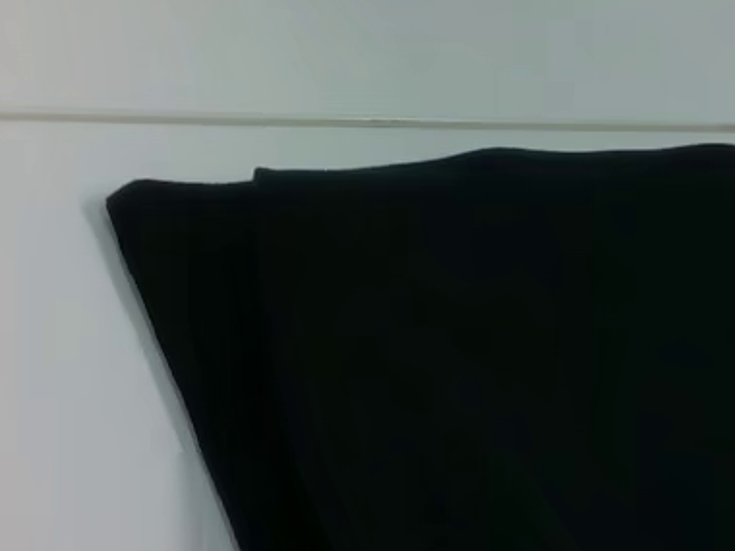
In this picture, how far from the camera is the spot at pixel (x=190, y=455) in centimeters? Around 25.2 cm.
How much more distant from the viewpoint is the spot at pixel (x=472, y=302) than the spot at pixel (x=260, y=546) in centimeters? Something like 6.9 cm.
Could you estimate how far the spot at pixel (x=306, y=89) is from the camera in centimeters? About 35.2 cm.
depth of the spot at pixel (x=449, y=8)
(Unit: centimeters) 41.1 cm.
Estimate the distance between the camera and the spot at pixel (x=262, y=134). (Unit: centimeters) The camera is 33.2 cm from the spot at pixel (x=262, y=134).
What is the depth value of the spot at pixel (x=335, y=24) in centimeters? The spot at pixel (x=335, y=24) sits about 38.0 cm away.
